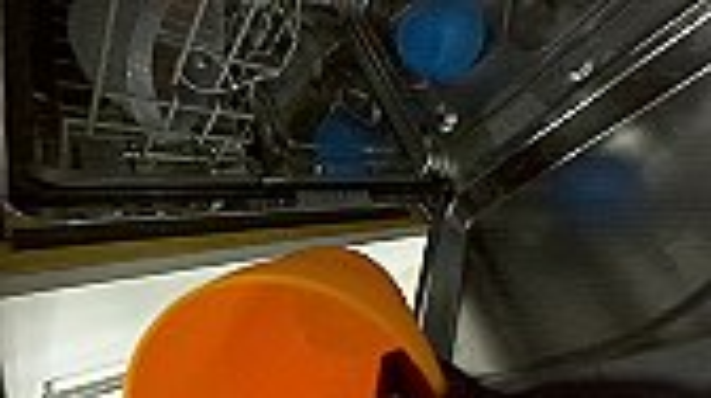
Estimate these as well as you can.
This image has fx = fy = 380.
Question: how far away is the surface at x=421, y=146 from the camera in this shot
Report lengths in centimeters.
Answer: 66.8

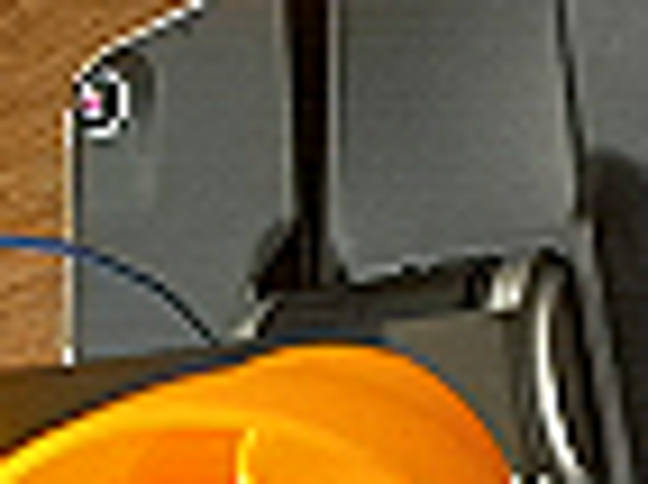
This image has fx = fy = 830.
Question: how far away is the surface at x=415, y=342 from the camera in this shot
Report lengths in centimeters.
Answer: 34.9

